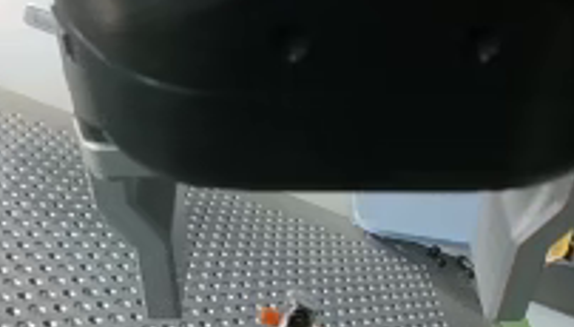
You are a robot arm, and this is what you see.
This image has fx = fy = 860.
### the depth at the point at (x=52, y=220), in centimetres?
The point at (x=52, y=220) sits about 57.3 centimetres away.

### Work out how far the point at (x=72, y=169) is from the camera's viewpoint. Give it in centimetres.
Depth: 67.9 centimetres.

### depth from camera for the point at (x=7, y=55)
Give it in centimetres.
Roughly 122.8 centimetres.

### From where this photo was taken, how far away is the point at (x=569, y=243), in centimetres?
I'd estimate 31.1 centimetres.

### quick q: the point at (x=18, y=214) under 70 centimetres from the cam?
Yep.

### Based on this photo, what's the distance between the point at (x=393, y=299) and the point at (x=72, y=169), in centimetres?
Somewhere around 27.3 centimetres.

